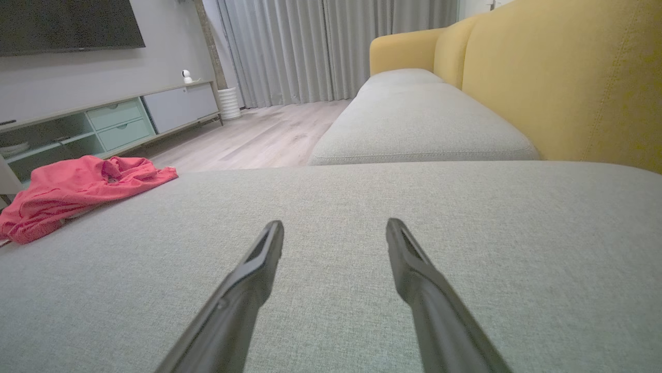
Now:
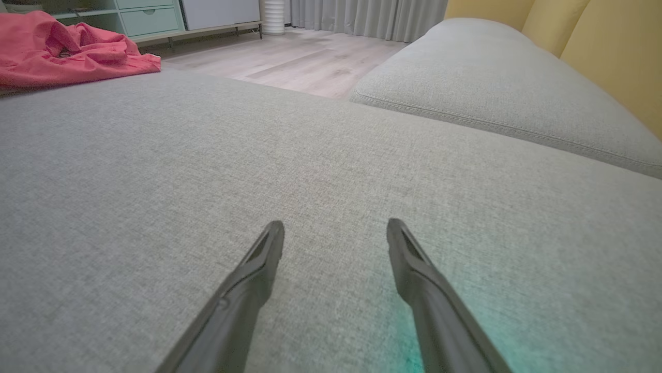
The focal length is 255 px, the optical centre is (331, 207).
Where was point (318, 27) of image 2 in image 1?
[269, 104]
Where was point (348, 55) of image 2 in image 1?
[301, 121]
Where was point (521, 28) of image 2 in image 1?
[432, 69]
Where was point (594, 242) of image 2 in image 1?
[431, 202]
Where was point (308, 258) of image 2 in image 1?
[308, 237]
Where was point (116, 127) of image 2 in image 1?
[185, 214]
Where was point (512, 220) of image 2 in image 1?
[393, 203]
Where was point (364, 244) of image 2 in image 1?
[330, 227]
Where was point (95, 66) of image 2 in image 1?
[140, 183]
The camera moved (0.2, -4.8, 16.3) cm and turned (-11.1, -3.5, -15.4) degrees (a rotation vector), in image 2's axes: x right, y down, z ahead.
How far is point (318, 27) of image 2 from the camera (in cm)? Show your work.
Same point in image 1: (269, 104)
Lens distortion: small
Corrected for the turn = (269, 104) rotated by (11.1, 3.5, 15.4) degrees = (319, 30)
Shift in y = 30 − 27 = 3 px, too small to triangulate
Estimated depth ≈ 342.4 cm
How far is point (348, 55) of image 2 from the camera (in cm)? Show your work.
Same point in image 1: (301, 121)
Lens distortion: small
Corrected for the turn = (301, 121) rotated by (11.1, 3.5, 15.4) degrees = (348, 59)
Shift in y = 59 − 55 = 4 px, too small to triangulate
Estimated depth ≈ 229.1 cm
